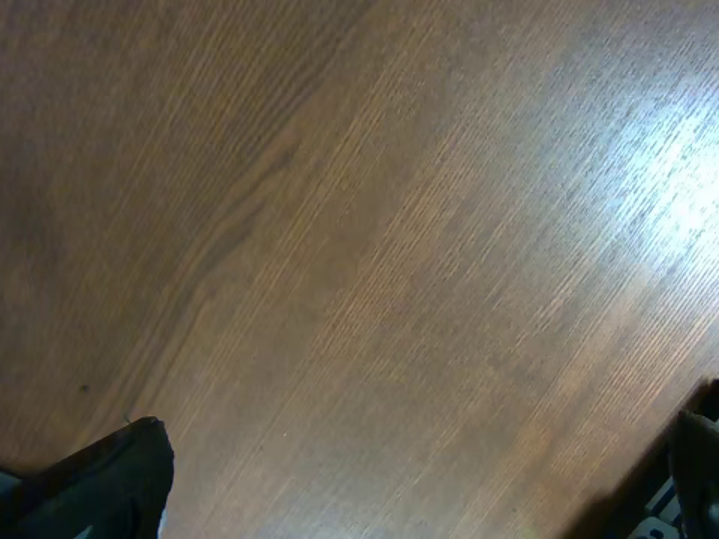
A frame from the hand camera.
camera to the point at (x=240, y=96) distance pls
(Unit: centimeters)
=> About 27.7 centimeters.
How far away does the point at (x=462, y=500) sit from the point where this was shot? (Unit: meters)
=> That's 0.340 meters.
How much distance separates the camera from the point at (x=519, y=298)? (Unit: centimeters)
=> It's roughly 30.2 centimeters from the lens.
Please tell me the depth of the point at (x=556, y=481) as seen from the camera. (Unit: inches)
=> It's 13.2 inches away.
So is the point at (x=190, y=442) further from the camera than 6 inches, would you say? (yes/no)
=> Yes.
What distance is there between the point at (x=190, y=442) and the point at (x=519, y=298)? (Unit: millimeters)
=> They're about 235 millimeters apart.
